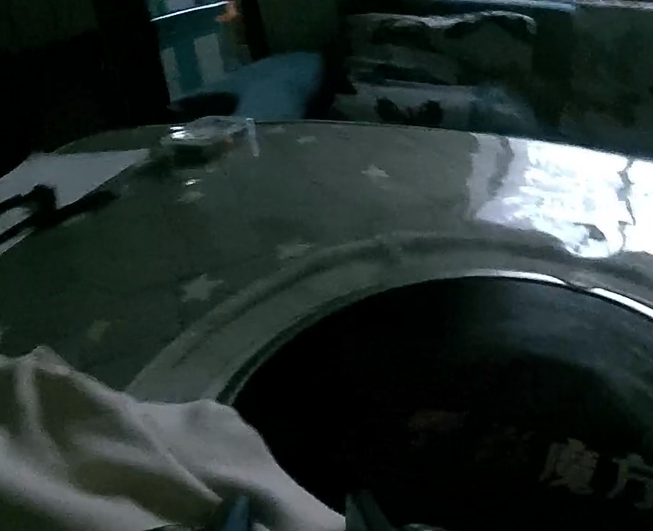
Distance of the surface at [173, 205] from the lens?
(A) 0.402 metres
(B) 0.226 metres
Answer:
(A)
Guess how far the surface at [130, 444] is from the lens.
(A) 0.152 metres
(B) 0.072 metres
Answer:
(A)
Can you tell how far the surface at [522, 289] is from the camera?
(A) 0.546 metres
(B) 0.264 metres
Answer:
(B)
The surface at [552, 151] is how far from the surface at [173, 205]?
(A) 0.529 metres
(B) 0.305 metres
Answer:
(B)
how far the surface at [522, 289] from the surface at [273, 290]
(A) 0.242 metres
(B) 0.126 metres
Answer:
(B)
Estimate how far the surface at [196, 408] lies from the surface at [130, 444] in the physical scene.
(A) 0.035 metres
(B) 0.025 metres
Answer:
(B)
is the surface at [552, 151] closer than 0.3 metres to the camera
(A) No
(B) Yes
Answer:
(A)
